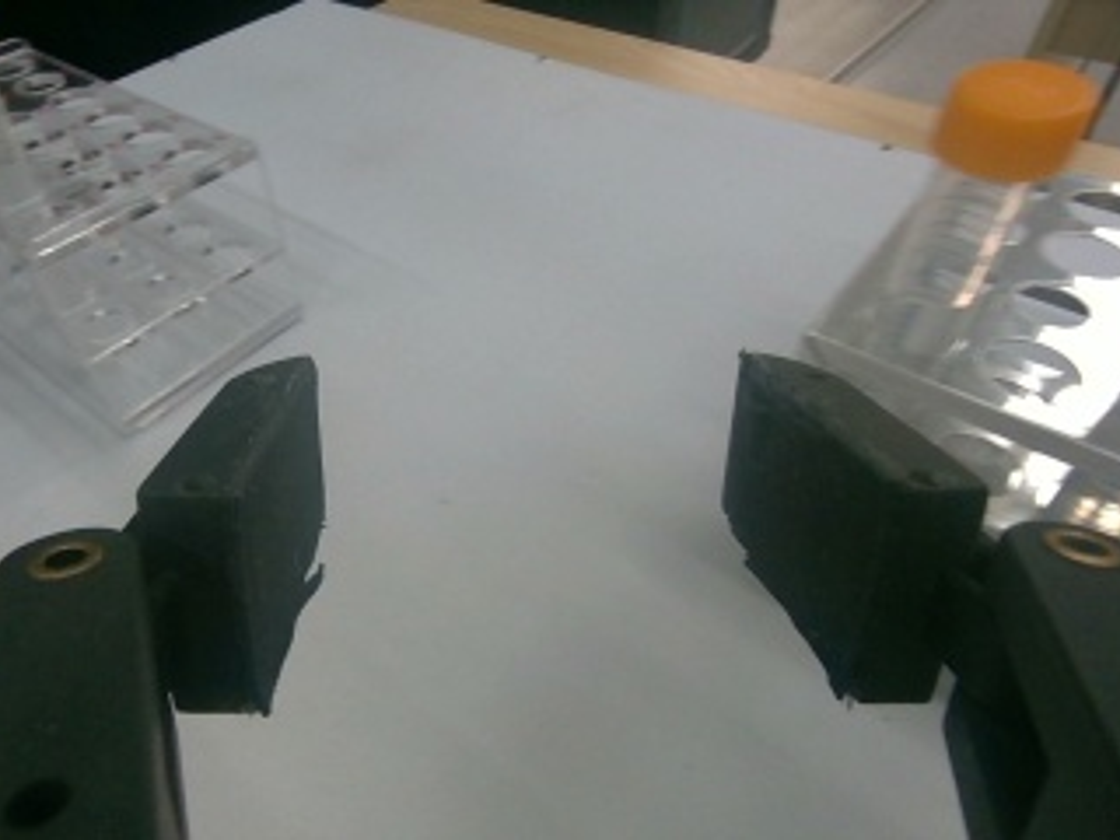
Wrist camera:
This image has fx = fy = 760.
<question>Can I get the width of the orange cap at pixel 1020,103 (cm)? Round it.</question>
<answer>The width of the orange cap at pixel 1020,103 is 2 cm.</answer>
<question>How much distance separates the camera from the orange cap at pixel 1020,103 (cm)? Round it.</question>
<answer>Relative to the camera, the orange cap at pixel 1020,103 sits at a depth of 12 cm.</answer>
